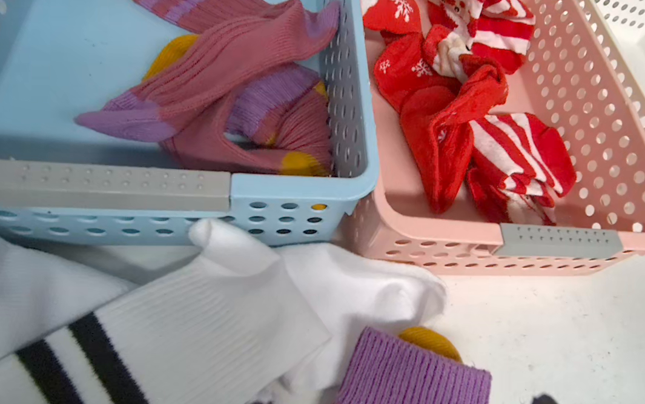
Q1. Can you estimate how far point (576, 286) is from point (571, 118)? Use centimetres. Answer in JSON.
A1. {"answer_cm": 13.4}

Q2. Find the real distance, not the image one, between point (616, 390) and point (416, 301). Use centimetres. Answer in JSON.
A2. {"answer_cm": 15.5}

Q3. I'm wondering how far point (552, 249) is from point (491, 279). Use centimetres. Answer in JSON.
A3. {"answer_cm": 8.2}

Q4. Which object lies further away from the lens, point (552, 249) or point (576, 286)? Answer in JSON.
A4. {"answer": "point (576, 286)"}

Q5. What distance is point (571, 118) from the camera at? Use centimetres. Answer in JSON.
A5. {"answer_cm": 31.8}

